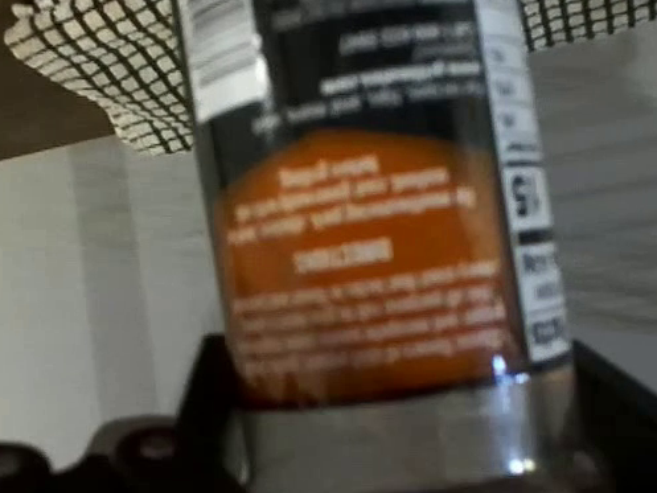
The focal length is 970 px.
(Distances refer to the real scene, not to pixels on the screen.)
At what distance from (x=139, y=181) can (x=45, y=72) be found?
0.572 feet

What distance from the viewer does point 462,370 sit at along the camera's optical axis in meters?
0.123

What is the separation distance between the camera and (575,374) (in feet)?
0.455

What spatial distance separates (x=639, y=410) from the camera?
139 mm

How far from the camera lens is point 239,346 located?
0.132 m

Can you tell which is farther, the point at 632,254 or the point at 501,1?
the point at 632,254

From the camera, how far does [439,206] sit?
12.4 centimetres

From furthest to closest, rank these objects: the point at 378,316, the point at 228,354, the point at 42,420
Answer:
the point at 42,420 > the point at 228,354 > the point at 378,316

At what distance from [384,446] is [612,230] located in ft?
1.524

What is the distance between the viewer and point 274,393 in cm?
12.8

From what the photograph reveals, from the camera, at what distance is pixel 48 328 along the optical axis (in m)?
0.551

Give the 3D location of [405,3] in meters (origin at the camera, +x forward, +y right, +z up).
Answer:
(0.125, 0.009, 0.030)

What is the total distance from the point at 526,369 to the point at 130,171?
1.571 feet

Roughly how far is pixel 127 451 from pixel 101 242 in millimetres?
461

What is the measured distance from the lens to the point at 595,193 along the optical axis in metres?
0.565

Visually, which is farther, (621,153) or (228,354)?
(621,153)

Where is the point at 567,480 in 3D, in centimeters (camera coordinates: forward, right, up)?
(12.8, 3.1, -3.0)

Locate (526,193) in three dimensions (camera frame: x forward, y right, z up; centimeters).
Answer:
(13.2, 2.6, 0.7)

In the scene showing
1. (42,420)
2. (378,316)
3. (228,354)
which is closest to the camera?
(378,316)

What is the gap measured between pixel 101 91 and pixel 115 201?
0.496 ft

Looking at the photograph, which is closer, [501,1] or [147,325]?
[501,1]

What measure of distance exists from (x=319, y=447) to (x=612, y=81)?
0.505m

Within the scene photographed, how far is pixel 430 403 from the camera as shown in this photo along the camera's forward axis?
0.403ft
